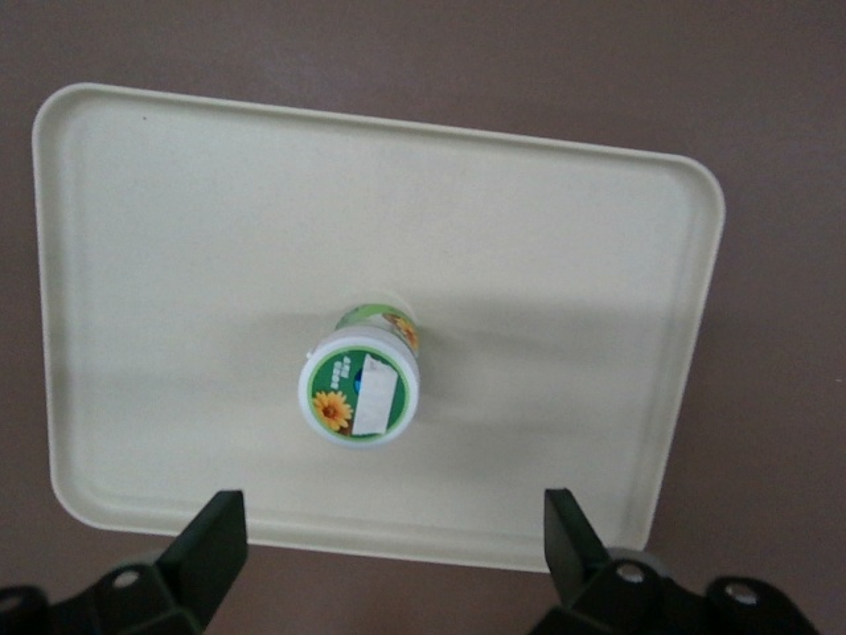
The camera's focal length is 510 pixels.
<question>Jaw opening for the gum? Use mm. Format: JSON</question>
<answer>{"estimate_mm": 52}</answer>
<question>Can you tell how far the gum is from the camera? Use mm. Format: JSON</question>
<answer>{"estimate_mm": 225}</answer>
